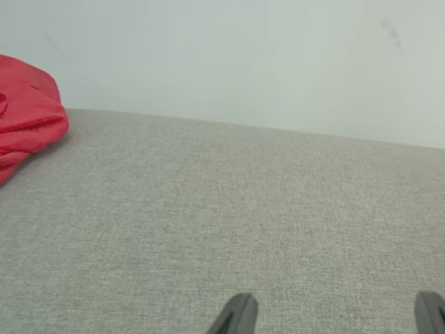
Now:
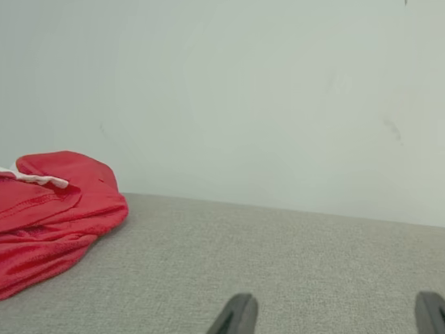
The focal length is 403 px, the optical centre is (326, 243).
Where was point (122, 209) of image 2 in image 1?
[60, 121]
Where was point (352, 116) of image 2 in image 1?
[344, 17]
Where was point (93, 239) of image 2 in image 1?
[22, 158]
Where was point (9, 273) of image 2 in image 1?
out of view
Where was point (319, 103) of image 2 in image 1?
[305, 0]
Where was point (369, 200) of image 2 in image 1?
[363, 122]
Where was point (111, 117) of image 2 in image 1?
[57, 20]
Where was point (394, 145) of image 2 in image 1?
[393, 54]
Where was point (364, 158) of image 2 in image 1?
[358, 70]
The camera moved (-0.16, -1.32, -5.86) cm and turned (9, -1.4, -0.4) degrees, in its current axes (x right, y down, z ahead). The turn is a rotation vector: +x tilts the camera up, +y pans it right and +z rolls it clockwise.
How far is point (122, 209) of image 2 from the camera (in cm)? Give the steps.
Match in image 1: (60, 121)
Lens distortion: small
With the camera's turn undone = (60, 121) rotated by (-9, 1.4, 0.4) degrees = (83, 187)
Shift in x = 83 - 122 = -39 px
Pixels from centre = 83 - 326 = -243 px
Depth = (focal length * move right - pixels from centre * move ahead) / shift = (403 * (-0.16) - (-243) * (-5.86)) / (-39) = (-64.48 - 1423.98) / (-39) = -1488.46 / (-39) = 38.2 cm
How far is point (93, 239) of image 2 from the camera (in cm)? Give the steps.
Match in image 1: (22, 158)
Lens distortion: too large to triangulate
Depth by eye ≈ 33.0 cm
